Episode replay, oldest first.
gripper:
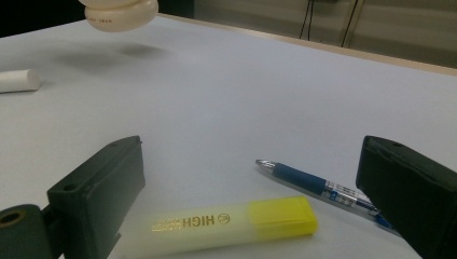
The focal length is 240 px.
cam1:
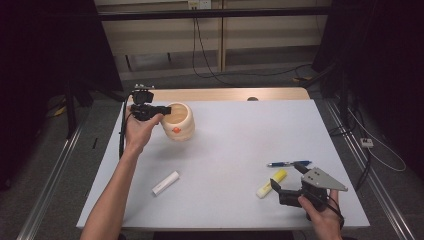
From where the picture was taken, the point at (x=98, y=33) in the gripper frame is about 45.8 cm away.
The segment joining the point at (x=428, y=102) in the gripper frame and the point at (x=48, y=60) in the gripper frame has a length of 52.6 cm.
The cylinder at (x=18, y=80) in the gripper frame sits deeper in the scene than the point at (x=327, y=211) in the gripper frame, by 10.9 cm.
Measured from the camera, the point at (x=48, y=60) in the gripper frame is 35.7 cm away.
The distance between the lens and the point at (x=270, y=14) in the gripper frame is 146.6 cm.
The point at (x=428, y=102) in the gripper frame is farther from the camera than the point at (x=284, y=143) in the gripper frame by 6.0 cm.
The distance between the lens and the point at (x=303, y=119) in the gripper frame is 24.6 cm.
